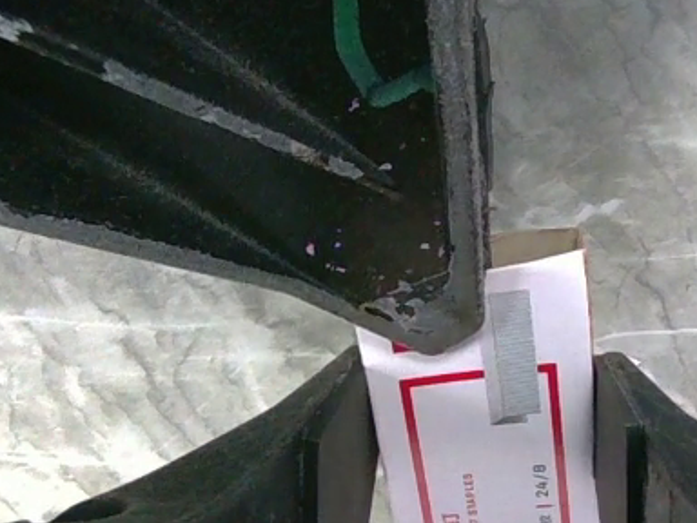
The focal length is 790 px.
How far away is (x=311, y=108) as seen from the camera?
9.3cm

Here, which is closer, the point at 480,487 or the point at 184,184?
the point at 184,184

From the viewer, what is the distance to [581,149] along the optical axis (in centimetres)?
14.2

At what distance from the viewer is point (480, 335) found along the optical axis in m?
0.131

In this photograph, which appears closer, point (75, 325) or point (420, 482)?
point (420, 482)

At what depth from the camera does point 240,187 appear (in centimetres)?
10.6

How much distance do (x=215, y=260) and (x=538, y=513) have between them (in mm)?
77

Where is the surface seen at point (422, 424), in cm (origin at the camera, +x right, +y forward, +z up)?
(1.3, 13.9, -2.9)

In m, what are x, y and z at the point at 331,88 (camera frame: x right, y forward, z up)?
(-0.002, 0.091, 0.019)

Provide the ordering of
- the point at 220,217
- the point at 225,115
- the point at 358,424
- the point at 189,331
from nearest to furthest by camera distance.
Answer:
the point at 225,115
the point at 220,217
the point at 358,424
the point at 189,331

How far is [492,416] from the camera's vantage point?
0.136 m

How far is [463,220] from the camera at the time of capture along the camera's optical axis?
0.335ft

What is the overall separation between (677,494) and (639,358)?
7.7cm

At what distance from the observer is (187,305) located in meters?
0.160

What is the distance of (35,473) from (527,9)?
131 mm

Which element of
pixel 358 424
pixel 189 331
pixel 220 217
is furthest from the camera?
pixel 189 331

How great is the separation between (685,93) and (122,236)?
100 millimetres

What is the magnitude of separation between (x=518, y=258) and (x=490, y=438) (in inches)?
1.32

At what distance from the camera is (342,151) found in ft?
0.312

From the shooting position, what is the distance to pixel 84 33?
0.259 ft

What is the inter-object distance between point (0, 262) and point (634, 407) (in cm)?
12.1

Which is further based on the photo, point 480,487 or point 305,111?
point 480,487

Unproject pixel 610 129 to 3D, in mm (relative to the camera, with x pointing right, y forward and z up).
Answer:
(49, 141, 25)
